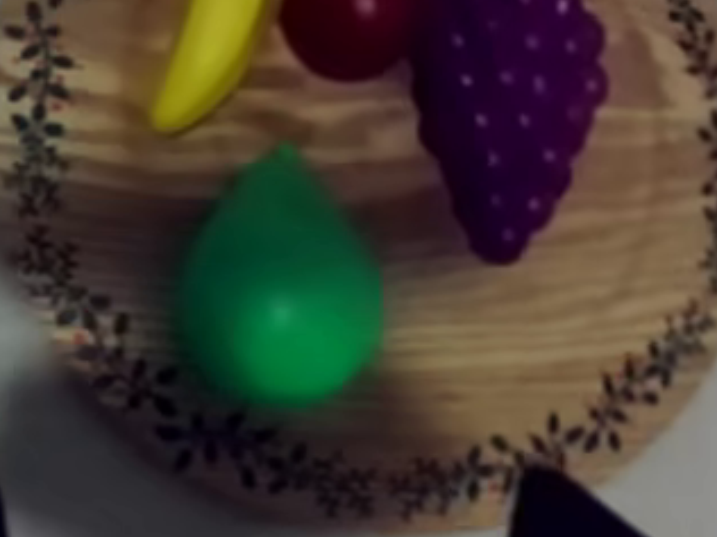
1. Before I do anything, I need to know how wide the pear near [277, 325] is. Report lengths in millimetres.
59 millimetres
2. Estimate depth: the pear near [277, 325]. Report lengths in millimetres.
241 millimetres
